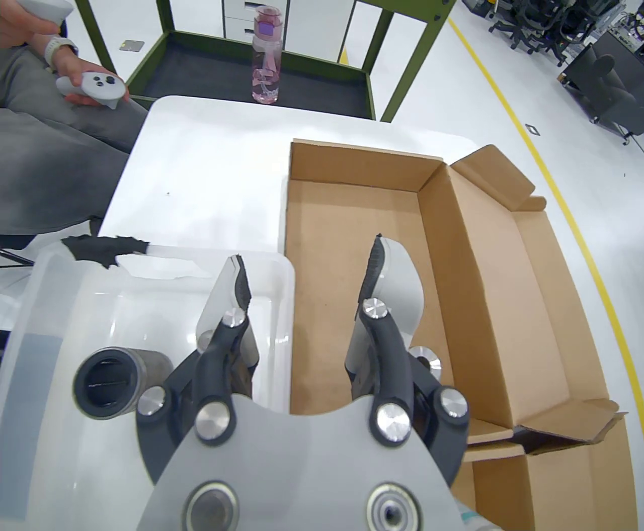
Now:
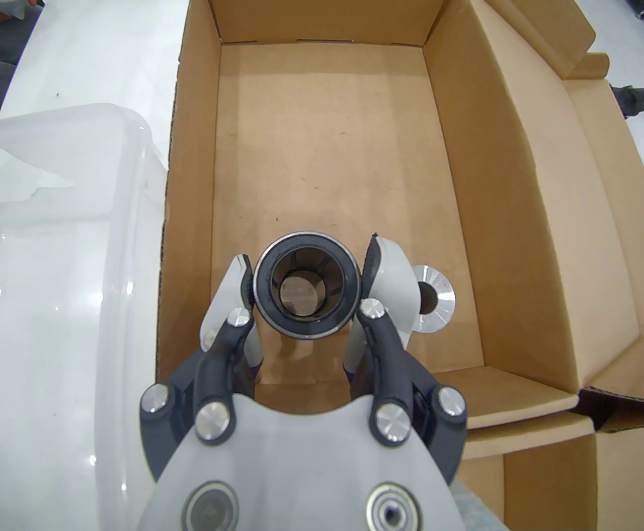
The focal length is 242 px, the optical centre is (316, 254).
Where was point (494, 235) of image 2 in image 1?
[461, 326]
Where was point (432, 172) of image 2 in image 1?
[423, 278]
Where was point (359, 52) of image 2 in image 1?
[378, 194]
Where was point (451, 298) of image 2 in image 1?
[438, 367]
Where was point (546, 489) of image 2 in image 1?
[501, 500]
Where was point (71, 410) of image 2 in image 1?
hidden
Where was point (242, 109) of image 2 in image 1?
[303, 227]
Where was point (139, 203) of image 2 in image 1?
[291, 310]
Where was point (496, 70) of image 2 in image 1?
[462, 228]
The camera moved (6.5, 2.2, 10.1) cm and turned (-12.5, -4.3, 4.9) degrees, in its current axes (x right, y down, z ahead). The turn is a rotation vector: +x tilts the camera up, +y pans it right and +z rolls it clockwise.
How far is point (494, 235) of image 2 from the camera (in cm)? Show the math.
In image 1: (461, 326)
Lens distortion: too large to triangulate
Estimated depth ≈ 16.7 cm
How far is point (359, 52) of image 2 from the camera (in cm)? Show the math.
In image 1: (378, 194)
Lens distortion: too large to triangulate
Estimated depth ≈ 22.7 cm
